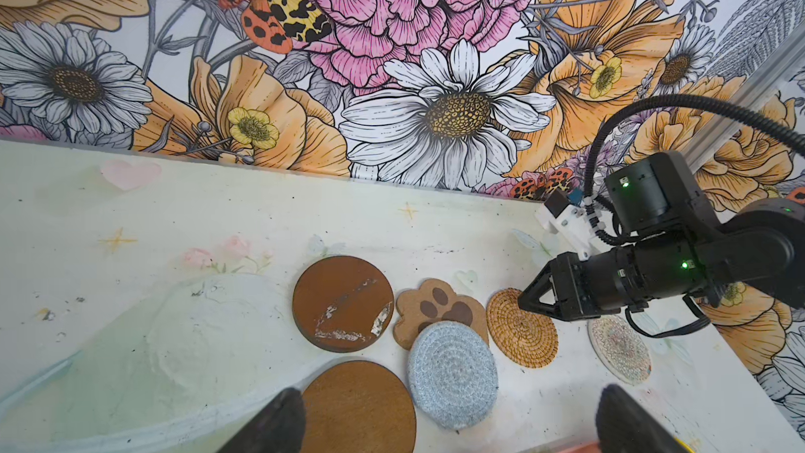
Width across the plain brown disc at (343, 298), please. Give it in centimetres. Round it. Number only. 11
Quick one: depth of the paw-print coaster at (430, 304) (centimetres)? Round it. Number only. 42
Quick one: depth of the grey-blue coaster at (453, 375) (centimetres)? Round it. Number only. 37
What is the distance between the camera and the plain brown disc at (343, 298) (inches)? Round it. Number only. 15
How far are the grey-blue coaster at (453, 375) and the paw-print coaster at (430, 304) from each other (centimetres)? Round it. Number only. 9
